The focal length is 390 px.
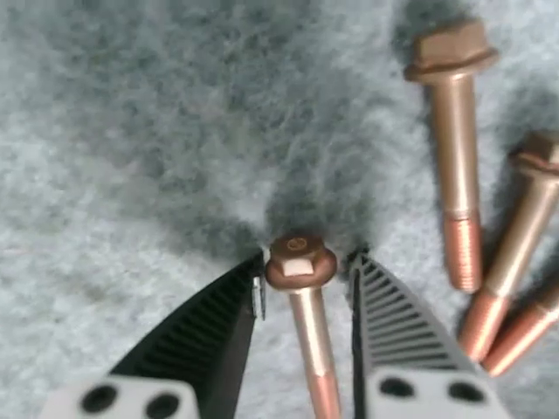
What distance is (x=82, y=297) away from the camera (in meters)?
0.118

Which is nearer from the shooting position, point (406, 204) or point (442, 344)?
point (442, 344)

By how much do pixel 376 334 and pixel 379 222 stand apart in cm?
3.6

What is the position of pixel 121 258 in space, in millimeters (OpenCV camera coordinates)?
(-46, 15, 115)

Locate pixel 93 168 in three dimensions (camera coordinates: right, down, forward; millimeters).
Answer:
(-49, -10, 105)

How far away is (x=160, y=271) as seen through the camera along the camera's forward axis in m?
0.117

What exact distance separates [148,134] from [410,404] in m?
0.085

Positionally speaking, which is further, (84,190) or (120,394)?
(84,190)

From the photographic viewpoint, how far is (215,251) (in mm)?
115

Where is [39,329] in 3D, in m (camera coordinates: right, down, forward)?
(-0.074, 0.038, 0.122)

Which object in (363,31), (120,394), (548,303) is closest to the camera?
(120,394)

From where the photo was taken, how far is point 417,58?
0.311 feet

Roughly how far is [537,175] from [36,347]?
15.5 centimetres

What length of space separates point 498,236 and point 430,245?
21 mm

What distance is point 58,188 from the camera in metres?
0.106

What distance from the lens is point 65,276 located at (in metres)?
0.116

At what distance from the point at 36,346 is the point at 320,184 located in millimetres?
102

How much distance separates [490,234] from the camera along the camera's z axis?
118mm

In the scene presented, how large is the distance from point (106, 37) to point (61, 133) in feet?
0.089

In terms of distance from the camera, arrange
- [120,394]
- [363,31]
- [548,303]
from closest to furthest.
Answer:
[120,394] < [363,31] < [548,303]

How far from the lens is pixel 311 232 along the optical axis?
0.115 metres

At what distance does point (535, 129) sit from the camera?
107 mm
